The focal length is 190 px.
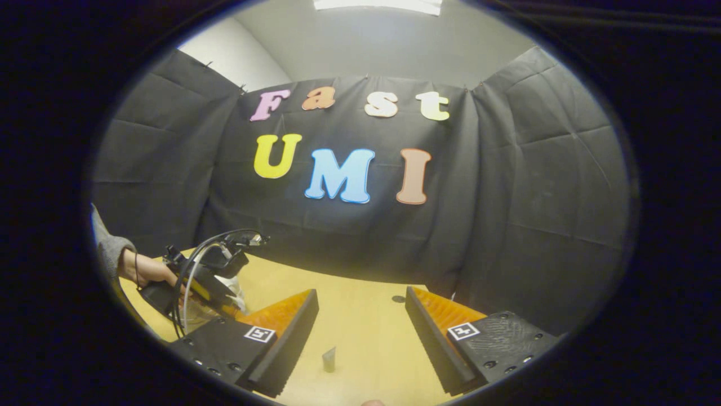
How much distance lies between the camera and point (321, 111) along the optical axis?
0.713m

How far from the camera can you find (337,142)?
72.1cm

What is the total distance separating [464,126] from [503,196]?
40.0 cm

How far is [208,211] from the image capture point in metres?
0.697

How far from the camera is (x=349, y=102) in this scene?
70.0cm

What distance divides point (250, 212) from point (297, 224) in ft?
0.793

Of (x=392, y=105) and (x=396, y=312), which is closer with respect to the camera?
(x=396, y=312)

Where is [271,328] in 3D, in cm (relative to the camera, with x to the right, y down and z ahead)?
(-5.1, 7.8, 7.1)

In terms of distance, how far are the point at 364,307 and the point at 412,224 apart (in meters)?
0.426

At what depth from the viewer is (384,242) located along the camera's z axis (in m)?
0.740

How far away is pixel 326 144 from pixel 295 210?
34.9cm

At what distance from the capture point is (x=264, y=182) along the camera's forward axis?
73.2 centimetres

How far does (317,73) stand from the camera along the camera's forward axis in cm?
82.6

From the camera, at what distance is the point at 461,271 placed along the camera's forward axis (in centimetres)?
70.1

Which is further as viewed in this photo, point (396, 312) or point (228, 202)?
point (228, 202)

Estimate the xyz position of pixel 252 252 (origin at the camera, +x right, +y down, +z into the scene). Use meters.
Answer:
(-0.538, 0.250, 0.755)

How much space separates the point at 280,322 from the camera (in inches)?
3.17

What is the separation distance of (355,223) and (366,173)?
233 mm

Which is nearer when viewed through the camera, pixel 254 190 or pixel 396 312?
pixel 396 312

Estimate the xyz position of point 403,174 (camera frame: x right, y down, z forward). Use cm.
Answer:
(17.2, -15.4, 71.6)

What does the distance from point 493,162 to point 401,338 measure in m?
0.787
